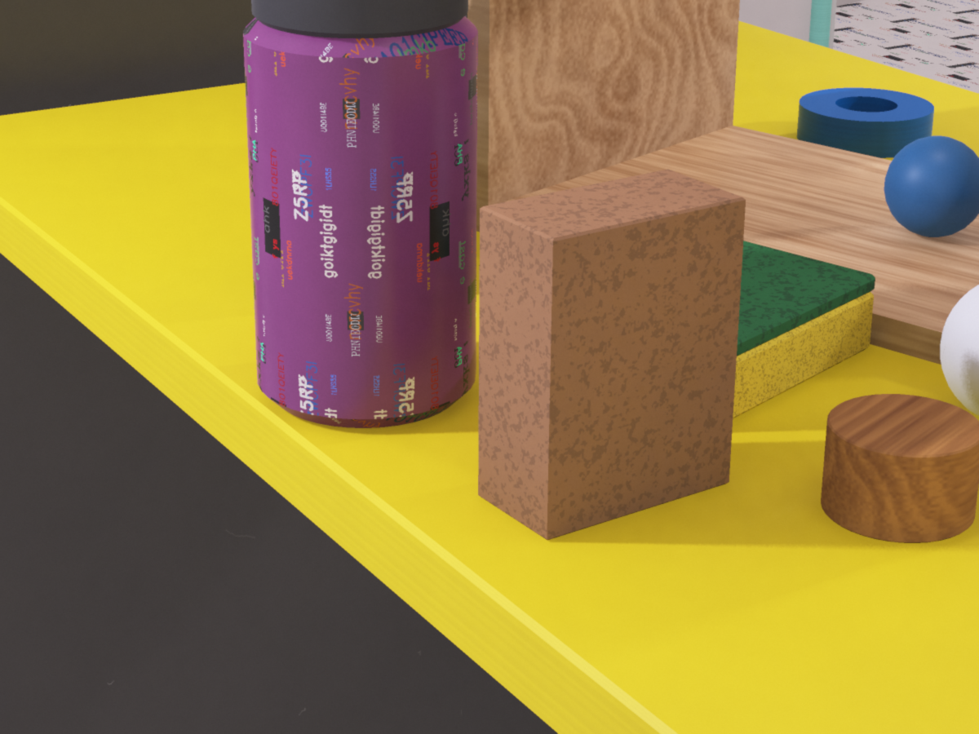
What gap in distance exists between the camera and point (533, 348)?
0.59 meters

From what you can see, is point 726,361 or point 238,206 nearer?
point 726,361

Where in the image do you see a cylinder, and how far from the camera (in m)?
(901, 468), 0.596 m

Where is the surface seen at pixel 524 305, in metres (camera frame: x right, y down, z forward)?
(0.011, -0.018, 0.587)

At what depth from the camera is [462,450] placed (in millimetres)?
667

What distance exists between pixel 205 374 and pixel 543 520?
0.617 ft

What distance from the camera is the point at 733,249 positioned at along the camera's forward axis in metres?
0.61

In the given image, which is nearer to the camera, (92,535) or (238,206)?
(238,206)

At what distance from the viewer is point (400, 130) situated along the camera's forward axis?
63.9 cm

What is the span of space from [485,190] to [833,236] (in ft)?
0.51

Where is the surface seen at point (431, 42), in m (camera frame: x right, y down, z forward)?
(-0.019, -0.105, 0.638)

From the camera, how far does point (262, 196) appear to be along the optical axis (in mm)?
663

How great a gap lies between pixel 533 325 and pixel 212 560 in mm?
726

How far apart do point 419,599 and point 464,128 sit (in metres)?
0.16

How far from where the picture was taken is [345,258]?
65.3 centimetres

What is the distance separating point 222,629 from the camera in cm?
129.4

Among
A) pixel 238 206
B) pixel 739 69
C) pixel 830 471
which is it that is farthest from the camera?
pixel 739 69

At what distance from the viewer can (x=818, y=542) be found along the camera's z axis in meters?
0.61
